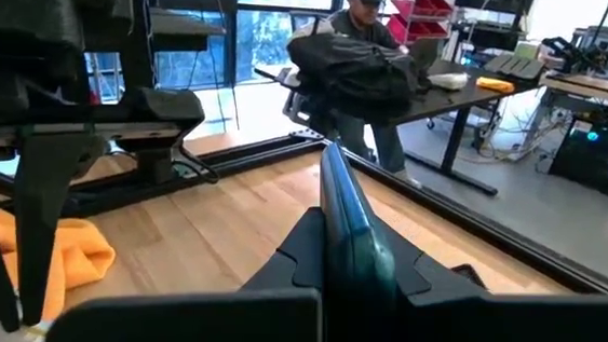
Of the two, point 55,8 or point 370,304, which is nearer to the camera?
point 370,304

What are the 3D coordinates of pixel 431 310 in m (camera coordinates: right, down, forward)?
(0.020, 0.022, 0.054)

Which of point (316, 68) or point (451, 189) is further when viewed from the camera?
point (451, 189)

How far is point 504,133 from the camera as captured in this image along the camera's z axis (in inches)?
129.01

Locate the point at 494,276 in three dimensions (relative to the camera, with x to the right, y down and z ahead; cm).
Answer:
(27.5, 15.3, 49.8)

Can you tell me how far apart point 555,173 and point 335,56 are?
2504 millimetres

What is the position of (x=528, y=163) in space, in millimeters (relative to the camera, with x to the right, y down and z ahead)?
(1953, -66, 2962)

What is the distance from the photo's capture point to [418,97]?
140.8cm

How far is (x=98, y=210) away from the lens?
538mm

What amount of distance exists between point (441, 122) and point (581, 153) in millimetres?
1183

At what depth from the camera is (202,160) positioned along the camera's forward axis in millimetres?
688

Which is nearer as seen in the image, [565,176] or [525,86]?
[525,86]

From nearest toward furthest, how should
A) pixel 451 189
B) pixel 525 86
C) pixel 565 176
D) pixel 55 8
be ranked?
pixel 55 8 < pixel 525 86 < pixel 451 189 < pixel 565 176

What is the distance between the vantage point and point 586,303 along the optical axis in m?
0.035

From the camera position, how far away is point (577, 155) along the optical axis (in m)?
2.697

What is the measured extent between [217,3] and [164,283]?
361.1 centimetres

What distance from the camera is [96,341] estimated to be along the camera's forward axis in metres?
0.037

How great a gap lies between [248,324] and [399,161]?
2361 millimetres

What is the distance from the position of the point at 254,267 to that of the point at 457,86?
1447mm

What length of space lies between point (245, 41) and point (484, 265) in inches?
148.31

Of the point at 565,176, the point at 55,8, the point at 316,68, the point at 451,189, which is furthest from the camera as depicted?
the point at 565,176

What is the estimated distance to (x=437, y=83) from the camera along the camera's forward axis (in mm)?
1571

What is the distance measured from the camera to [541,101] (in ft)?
10.061
